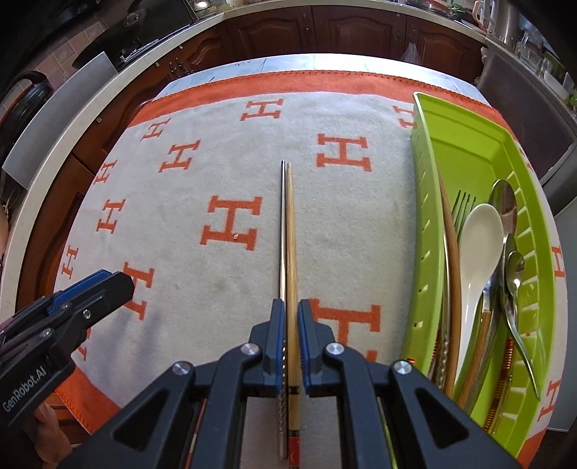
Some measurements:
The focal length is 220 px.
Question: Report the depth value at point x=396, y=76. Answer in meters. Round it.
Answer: Approximately 0.22 meters.

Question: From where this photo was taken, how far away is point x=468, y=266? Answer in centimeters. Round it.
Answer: Approximately 11 centimeters.

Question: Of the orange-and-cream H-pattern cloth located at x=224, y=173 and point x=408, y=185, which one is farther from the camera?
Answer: The orange-and-cream H-pattern cloth located at x=224, y=173.

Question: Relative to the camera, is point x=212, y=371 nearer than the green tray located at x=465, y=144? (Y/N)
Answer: Y.

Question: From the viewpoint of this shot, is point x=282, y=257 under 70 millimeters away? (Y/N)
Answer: N.

